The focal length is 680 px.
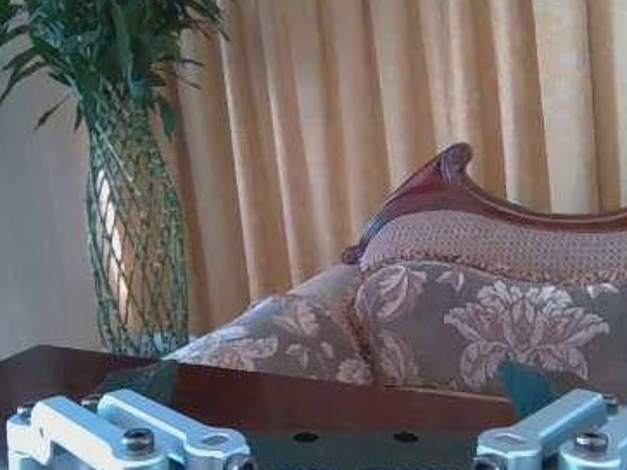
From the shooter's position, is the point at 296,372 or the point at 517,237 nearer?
the point at 296,372

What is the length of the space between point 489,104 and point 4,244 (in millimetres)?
1895

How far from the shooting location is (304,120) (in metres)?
2.51

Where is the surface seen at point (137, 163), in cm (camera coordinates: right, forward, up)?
(-54.1, 207.3, 22.2)

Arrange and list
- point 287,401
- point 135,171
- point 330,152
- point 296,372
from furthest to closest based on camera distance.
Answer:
point 330,152 > point 135,171 > point 296,372 > point 287,401

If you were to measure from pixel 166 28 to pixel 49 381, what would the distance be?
1622 mm

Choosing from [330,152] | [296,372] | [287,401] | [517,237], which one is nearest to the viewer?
[287,401]

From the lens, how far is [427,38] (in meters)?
2.23

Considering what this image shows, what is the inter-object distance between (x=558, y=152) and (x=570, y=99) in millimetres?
167

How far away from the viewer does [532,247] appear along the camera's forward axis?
158.1 cm

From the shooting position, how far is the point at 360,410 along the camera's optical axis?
0.50 meters

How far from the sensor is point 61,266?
2850 millimetres

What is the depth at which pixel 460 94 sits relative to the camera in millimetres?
2183

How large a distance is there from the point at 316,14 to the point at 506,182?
2.938ft

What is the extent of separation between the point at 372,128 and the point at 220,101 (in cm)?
65.7

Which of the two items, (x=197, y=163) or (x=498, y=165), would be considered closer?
(x=498, y=165)

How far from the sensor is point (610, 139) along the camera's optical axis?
2.01m

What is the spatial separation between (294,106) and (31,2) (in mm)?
973

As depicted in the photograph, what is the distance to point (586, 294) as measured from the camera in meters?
1.39

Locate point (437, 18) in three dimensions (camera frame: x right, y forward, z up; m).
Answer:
(0.407, 2.183, 0.708)

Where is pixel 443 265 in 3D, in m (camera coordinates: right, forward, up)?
(0.291, 1.521, -0.067)

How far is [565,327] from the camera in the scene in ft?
4.46

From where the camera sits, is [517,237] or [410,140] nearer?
[517,237]
